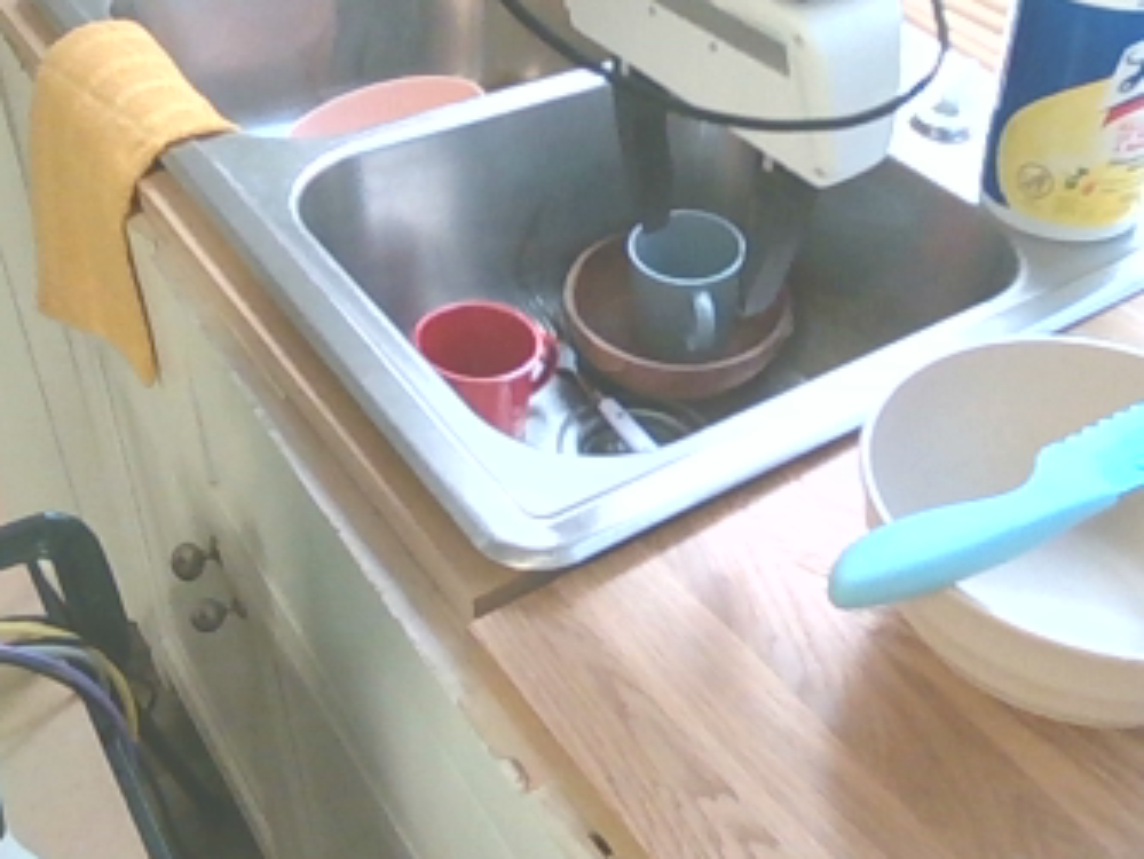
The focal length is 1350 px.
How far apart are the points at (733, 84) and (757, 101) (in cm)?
1.6
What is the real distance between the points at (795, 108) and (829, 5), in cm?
4.9
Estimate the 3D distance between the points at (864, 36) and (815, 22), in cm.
2.2
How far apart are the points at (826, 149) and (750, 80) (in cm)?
5.0
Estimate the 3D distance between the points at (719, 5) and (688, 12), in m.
0.02
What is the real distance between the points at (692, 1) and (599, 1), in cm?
7.2
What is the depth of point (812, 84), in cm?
52.6
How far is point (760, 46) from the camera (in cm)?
55.3
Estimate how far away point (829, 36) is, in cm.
50.7
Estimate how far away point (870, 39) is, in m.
0.52
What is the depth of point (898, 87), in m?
0.53
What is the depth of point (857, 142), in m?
0.53
